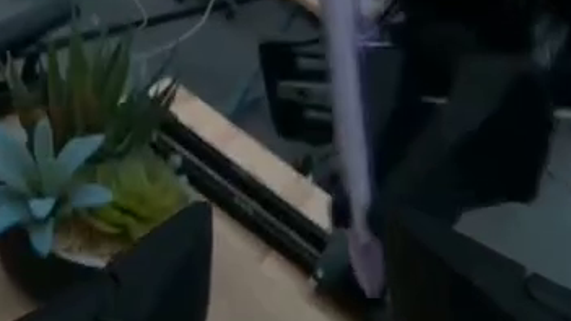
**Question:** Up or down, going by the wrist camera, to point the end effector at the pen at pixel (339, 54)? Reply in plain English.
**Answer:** The gripper, to aim squarely at the pen at pixel (339, 54), must move in the image up.

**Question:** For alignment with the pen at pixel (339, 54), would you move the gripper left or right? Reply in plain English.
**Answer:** To grasp the pen at pixel (339, 54), the jaws have to slide right.

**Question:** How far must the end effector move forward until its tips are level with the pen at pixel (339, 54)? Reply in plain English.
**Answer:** Depth-wise, along the approach, the pen at pixel (339, 54) lies in front of the fingers by 3.8 centimetres.

